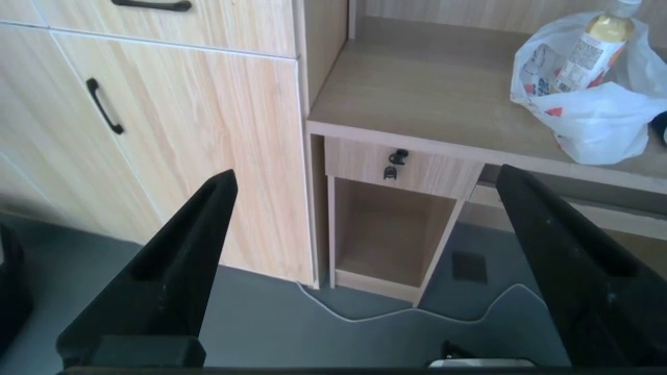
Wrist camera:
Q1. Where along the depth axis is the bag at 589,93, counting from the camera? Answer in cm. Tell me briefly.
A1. Maybe 46.3 cm.

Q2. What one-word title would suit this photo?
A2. Furniture

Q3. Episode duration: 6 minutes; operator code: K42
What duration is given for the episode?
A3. The episode duration is given as 6 minutes.

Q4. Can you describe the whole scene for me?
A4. The camera looks down past two dark gripper jaws at pale wooden furniture on a dark grey-green floor. Cabinets with black handles stand on the left, and a desk with a drawer and an open compartment beneath it is on the right. A bottle in a white plastic bag rests on the desk, and a light-coloured cable runs across the floor.

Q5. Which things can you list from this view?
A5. There are wooden cabinets, a desk, a small drawer unit, a bottle, a white bag, a cable and dark gripper jaws.

